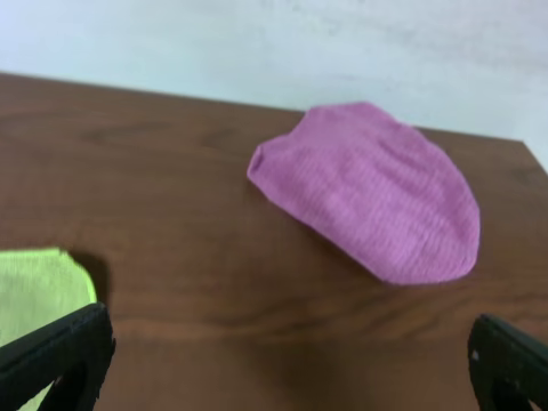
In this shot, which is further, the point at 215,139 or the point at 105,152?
the point at 215,139

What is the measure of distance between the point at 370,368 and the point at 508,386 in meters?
0.273

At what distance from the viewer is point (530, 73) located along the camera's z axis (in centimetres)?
56.6

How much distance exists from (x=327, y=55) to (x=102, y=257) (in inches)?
15.53

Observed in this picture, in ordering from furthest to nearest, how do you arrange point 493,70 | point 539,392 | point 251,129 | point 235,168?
point 493,70 → point 251,129 → point 235,168 → point 539,392

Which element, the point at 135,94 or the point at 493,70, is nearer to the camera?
the point at 135,94

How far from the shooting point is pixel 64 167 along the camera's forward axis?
0.409 metres

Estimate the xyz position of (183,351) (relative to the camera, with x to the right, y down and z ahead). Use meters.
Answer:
(-0.075, 0.120, 0.309)

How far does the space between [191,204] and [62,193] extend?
0.129 m

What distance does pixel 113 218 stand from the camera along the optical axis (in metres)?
0.379

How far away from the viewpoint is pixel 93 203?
1.267 ft

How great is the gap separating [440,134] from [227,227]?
0.409 m

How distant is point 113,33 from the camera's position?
0.483 m

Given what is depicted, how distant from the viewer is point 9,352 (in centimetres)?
6.9

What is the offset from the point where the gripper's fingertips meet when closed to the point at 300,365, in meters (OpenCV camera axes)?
(0.020, 0.104, 0.223)

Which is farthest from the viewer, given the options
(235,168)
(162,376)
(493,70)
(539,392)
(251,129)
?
(493,70)

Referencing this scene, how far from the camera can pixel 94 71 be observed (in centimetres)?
51.4

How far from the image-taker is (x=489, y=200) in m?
0.514

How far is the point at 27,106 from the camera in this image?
0.459 metres

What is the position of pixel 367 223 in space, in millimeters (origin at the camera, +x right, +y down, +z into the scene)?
(101, 19, 397)

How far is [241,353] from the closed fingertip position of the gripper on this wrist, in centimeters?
24.1

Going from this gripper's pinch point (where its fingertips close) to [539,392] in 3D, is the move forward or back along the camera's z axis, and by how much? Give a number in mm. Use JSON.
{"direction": "back", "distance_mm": 27}

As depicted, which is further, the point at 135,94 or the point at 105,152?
the point at 135,94

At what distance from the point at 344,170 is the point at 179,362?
25.8 centimetres

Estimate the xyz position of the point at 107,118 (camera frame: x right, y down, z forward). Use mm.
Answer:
(-209, -110, 473)

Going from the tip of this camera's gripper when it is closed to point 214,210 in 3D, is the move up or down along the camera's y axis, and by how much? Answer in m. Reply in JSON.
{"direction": "up", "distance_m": 0.029}

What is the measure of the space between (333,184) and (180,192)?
171mm
